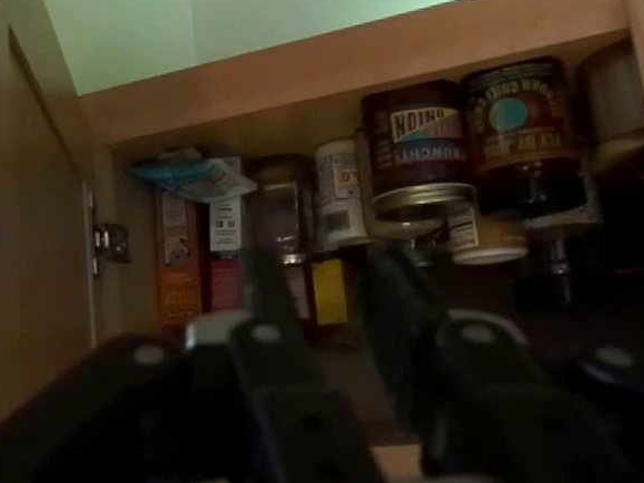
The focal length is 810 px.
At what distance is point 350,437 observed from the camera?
0.098m

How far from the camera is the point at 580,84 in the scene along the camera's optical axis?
20.94 inches

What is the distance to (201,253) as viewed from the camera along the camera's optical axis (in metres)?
0.664

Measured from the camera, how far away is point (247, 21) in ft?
2.911

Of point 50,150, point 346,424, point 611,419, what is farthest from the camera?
point 50,150

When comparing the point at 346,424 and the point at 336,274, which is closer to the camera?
the point at 346,424

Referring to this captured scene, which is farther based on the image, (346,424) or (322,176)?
(322,176)

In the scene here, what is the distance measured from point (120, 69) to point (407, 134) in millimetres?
308

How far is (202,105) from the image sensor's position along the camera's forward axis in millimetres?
537

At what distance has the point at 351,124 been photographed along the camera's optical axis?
594 millimetres

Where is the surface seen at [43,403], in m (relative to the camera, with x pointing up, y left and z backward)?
(-0.022, 0.037, -0.104)

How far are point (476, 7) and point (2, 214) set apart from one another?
1.168ft

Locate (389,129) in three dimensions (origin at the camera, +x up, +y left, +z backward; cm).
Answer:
(7.1, -4.1, -52.5)

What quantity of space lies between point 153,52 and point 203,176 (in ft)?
0.766

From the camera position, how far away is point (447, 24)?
0.511 meters

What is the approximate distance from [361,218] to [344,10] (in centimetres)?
32.9

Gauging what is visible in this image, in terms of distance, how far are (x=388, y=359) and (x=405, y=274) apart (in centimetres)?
1.7

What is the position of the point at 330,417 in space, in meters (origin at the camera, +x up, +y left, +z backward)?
(-0.021, -0.001, -0.101)

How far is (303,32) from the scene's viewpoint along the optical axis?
0.871 m

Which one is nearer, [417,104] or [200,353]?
[200,353]

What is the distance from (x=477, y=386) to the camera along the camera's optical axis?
0.119 metres

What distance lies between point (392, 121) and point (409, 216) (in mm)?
65

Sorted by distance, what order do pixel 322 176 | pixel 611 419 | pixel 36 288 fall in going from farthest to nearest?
pixel 322 176 > pixel 36 288 > pixel 611 419
